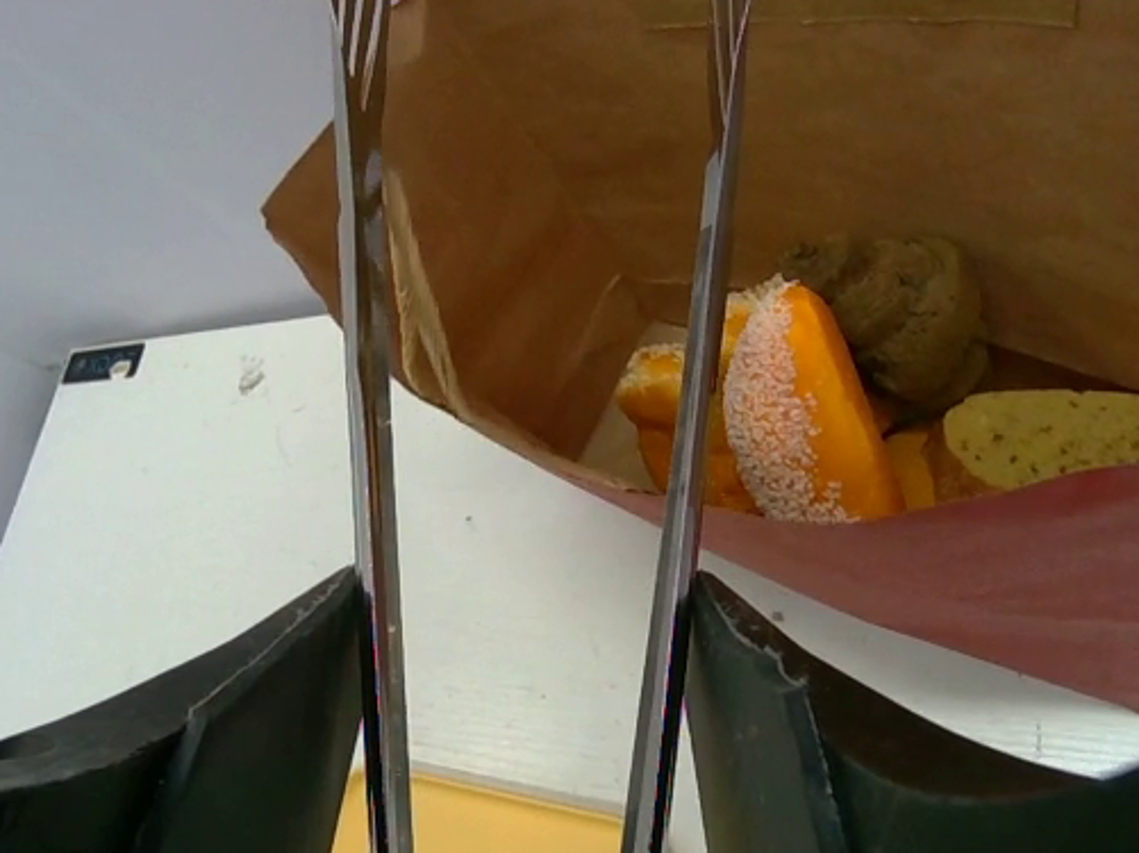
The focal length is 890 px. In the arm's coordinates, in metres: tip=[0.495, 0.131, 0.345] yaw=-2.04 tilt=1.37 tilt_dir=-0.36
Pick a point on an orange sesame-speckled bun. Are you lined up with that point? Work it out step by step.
Orange sesame-speckled bun: at (808, 449)
Spot straight below the gripper: (869, 803)
Error right in the image ~ 0.017 m, after correcting for the viewing angle (in raw pixels, the point is left of the landing spot)
Error up in the image ~ 0.111 m
Image right, in the arm's axes = (cos(yaw), sin(yaw)) = (cos(-2.04), sin(-2.04)) = (-0.452, -0.892)
Image up, in the arm's axes = (-sin(yaw), cos(yaw)) = (0.892, -0.452)
Move = error right * image right + error up * image up = 0.017 * (-0.452, -0.892) + 0.111 * (0.892, -0.452) = (0.091, -0.065) m
Target = tip + move = (0.495, 0.131) + (0.091, -0.065) = (0.586, 0.066) m
Length of the move = sqrt(0.091**2 + (-0.065)**2) = 0.112 m
Lined up (within 0.02 m)? 0.112 >= 0.02, so no
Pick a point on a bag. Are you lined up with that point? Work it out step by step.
Bag: at (1060, 103)
Spot straight below the gripper: (869, 803)
Error right in the image ~ 0.118 m
Error up in the image ~ 0.183 m
Image right, in the arm's axes = (cos(yaw), sin(yaw)) = (cos(-2.04), sin(-2.04)) = (-0.452, -0.892)
Image up, in the arm's axes = (-sin(yaw), cos(yaw)) = (0.892, -0.452)
Move = error right * image right + error up * image up = 0.118 * (-0.452, -0.892) + 0.183 * (0.892, -0.452) = (0.110, -0.188) m
Target = tip + move = (0.495, 0.131) + (0.110, -0.188) = (0.605, -0.057) m
Length of the move = sqrt(0.110**2 + (-0.188)**2) = 0.218 m
Lined up (within 0.02 m)? 0.218 >= 0.02, so no
